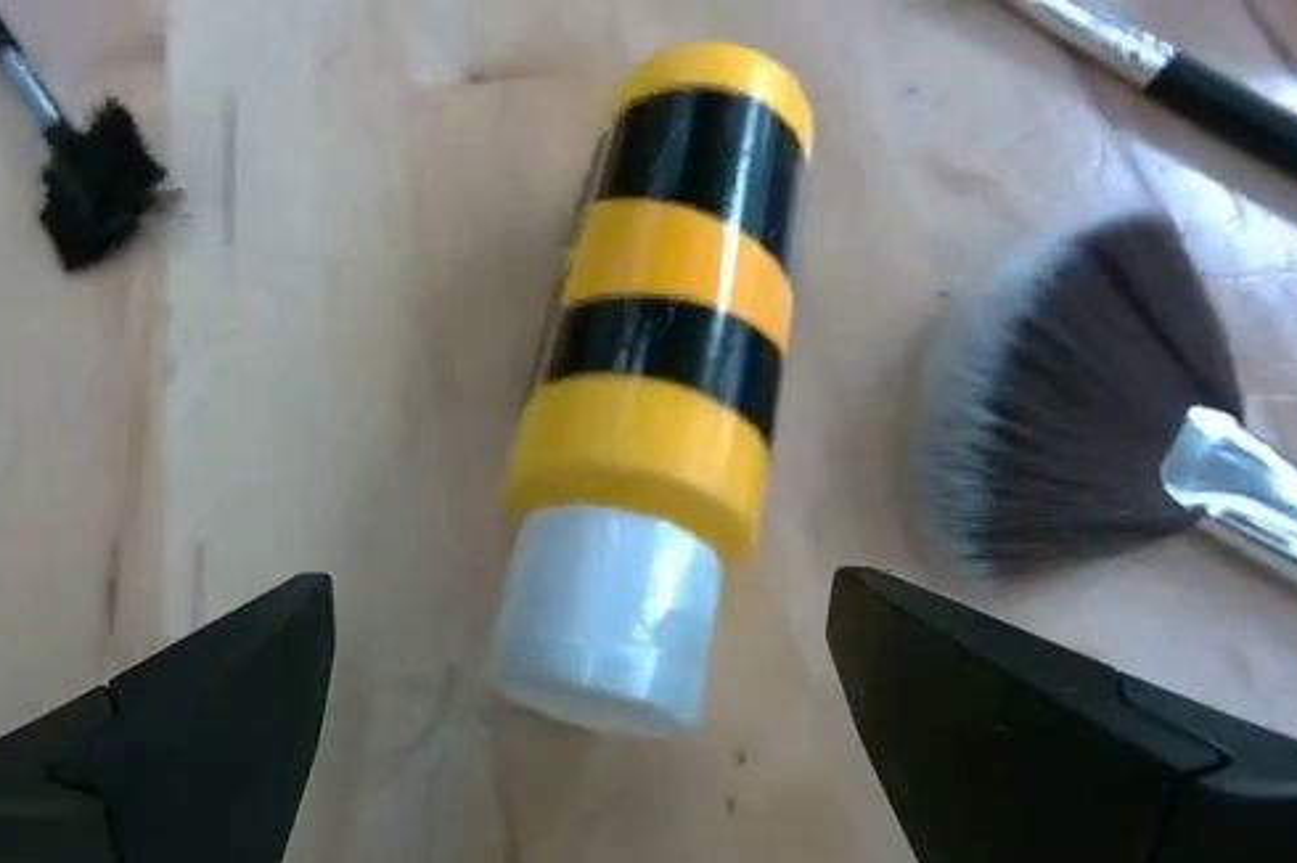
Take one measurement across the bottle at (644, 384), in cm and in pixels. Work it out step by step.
Physical size ≈ 3.0 cm
Endpoints: (545, 369), (775, 404)
Size in the image = √((775 − 545)² + (404 − 369)²) = 233 px
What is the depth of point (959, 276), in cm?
15.0
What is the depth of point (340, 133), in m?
0.16
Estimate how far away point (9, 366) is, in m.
0.14
